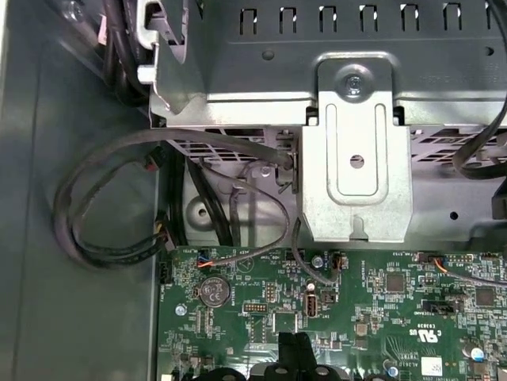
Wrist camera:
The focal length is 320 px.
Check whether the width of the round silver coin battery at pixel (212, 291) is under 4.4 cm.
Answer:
yes
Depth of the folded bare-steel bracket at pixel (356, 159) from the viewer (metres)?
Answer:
0.130 m
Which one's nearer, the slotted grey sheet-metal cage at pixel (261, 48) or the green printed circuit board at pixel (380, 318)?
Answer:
the slotted grey sheet-metal cage
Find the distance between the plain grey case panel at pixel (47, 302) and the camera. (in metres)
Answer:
0.115 m
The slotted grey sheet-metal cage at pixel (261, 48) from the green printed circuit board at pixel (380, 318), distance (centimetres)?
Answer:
18.0 cm
